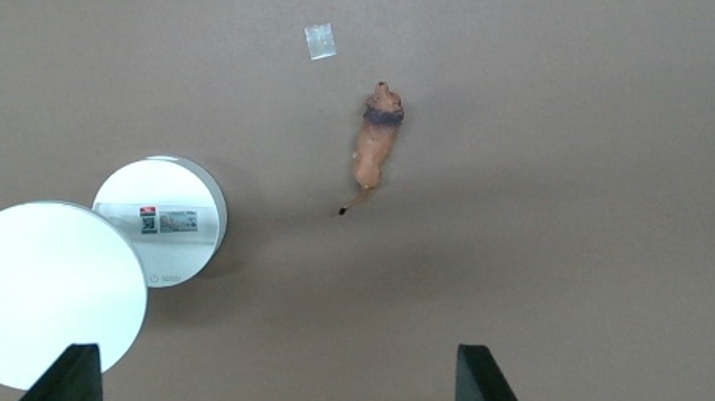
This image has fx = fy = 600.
| distance, fingertips to the white disc stand @ [44, 291] | 25 cm. |
